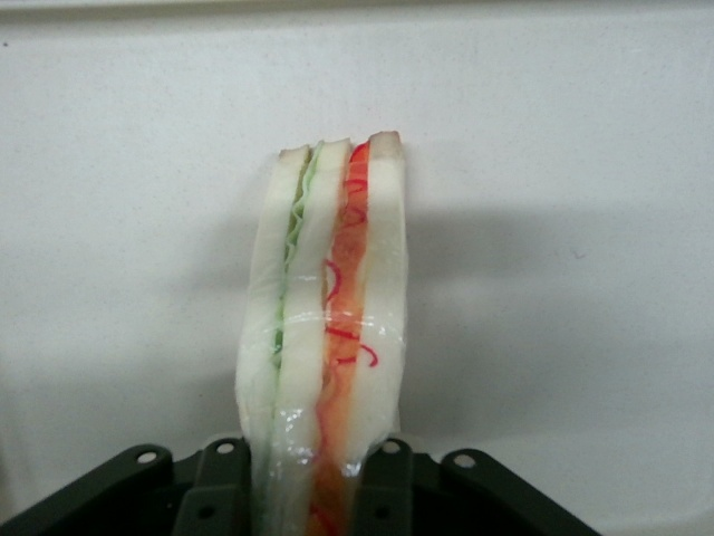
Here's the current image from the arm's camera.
> Find a wrapped sandwich. Give the pixel, then the depth in centimeters. Answer N/A if you can't see it.
column 324, row 336, 11.3 centimeters
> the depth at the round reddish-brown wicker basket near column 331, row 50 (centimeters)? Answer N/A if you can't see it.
N/A
